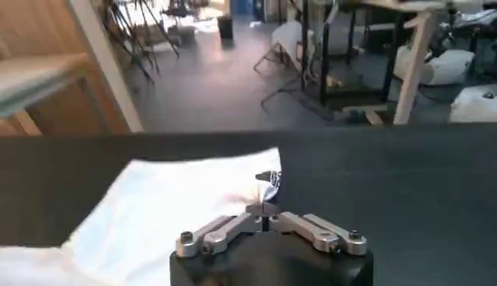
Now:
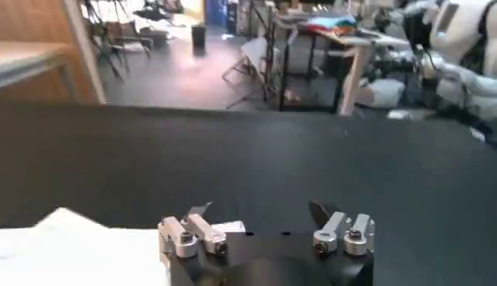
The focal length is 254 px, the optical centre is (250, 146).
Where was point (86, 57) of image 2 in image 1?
[104, 67]
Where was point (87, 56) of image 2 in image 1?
[106, 65]
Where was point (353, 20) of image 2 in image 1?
out of view
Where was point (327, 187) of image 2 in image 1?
out of view
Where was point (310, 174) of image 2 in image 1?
out of view
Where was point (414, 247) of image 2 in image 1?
out of view
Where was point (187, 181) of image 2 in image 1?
out of view
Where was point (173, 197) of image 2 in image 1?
out of view
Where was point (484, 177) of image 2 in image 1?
out of view
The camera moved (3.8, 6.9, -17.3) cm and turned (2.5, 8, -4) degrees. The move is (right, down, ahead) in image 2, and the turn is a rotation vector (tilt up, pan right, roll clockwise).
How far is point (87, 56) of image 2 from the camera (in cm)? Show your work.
In image 1: (106, 65)
Lens distortion: small
Corrected for the turn = (106, 65) rotated by (-2.5, -8, 4) degrees = (64, 58)
Shift in x = 64 - 87 = -23 px
Pixels from centre = 64 - 250 = -186 px
Depth = (focal length * move right - pixels from centre * move ahead) / shift = (254 * 3.8 - (-186) * (-17.3)) / (-23) = (965.2 - 3217.8) / (-23) = -2252.6 / (-23) = 97.9 cm
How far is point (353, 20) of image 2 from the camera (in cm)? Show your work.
In image 1: out of view, so can't triangulate
Estimated depth ≈ 161.9 cm
